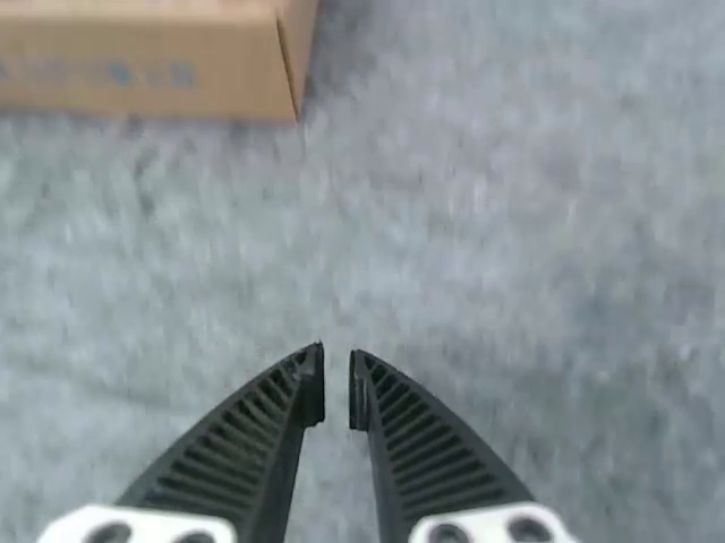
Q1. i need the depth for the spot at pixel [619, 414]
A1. About 0.161 meters

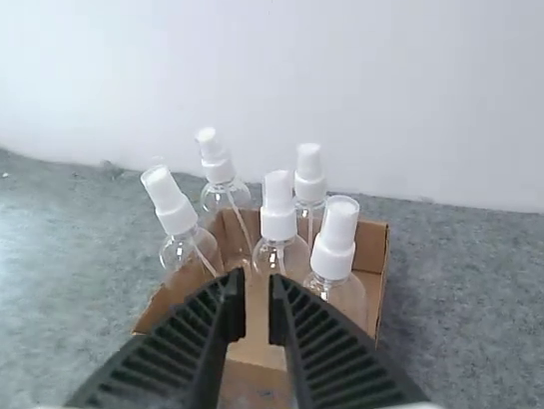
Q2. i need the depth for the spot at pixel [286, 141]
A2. About 0.581 meters

